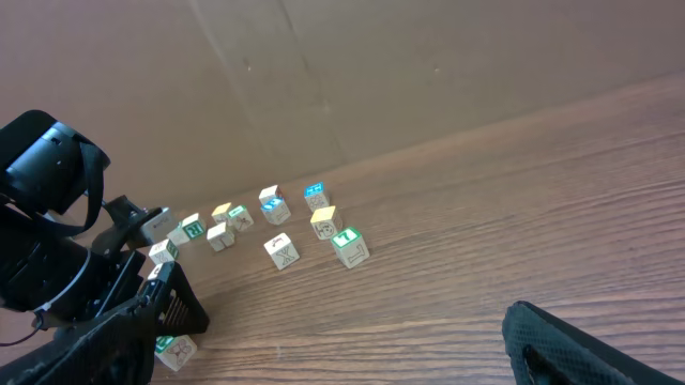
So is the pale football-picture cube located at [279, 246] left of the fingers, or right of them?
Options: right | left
left
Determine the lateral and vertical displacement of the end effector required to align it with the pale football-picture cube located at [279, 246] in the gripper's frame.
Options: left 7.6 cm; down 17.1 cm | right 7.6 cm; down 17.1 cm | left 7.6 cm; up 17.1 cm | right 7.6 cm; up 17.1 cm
left 7.6 cm; down 17.1 cm
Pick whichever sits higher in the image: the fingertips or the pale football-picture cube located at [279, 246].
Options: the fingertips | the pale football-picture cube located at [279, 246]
the pale football-picture cube located at [279, 246]
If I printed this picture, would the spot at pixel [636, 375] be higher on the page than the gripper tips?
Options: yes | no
no
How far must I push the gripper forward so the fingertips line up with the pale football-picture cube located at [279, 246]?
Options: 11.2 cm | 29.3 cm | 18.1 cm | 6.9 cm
29.3 cm
